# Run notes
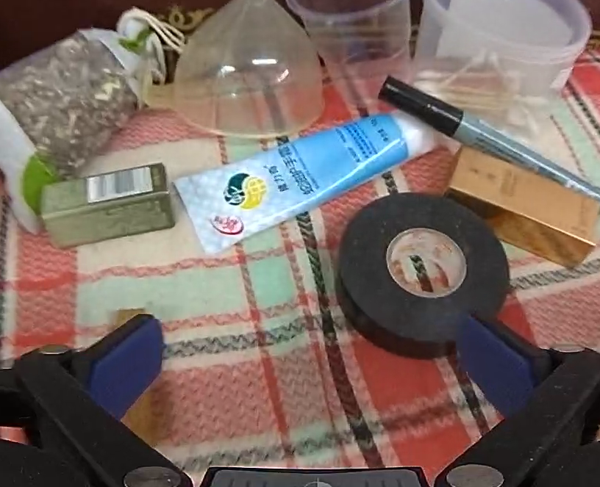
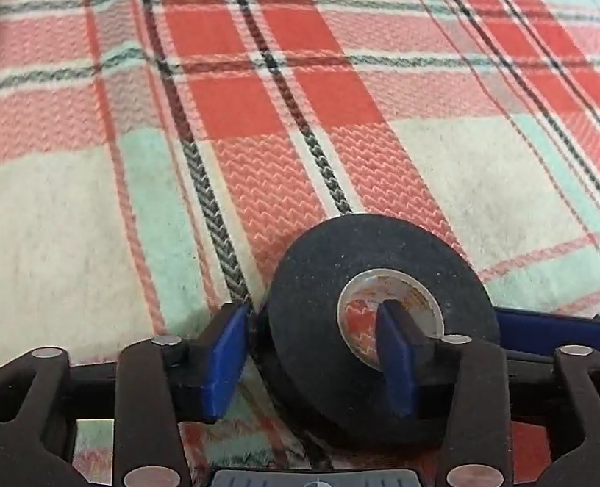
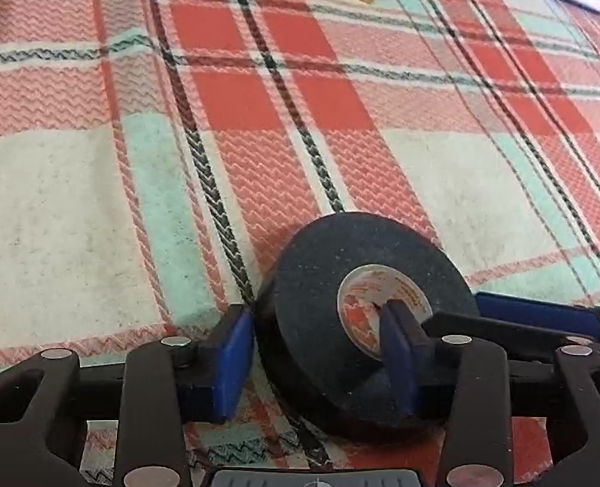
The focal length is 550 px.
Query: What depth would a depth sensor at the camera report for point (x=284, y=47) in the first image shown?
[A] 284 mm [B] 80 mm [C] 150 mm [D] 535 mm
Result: [A]
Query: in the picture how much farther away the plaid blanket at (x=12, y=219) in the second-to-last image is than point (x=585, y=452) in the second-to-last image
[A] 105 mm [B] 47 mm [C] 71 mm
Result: [A]
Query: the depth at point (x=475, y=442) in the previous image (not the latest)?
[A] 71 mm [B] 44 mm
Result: [A]
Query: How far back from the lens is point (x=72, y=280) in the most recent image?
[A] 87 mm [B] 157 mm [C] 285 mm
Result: [B]
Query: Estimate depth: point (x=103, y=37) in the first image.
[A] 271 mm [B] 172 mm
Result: [A]
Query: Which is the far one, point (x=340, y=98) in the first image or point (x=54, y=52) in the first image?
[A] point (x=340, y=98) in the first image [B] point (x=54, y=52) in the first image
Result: [A]
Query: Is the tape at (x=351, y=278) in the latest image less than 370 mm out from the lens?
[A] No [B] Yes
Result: [B]
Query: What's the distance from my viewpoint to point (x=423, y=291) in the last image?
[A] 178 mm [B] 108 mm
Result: [A]
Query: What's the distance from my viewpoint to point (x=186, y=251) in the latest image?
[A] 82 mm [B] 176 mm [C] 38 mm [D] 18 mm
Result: [B]
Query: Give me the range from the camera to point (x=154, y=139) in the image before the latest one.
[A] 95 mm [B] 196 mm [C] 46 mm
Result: [B]
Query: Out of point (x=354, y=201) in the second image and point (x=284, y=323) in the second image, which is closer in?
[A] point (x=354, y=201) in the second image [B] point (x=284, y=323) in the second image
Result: [B]
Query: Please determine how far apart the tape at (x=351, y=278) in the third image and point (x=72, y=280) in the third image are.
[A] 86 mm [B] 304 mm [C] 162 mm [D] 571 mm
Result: [A]
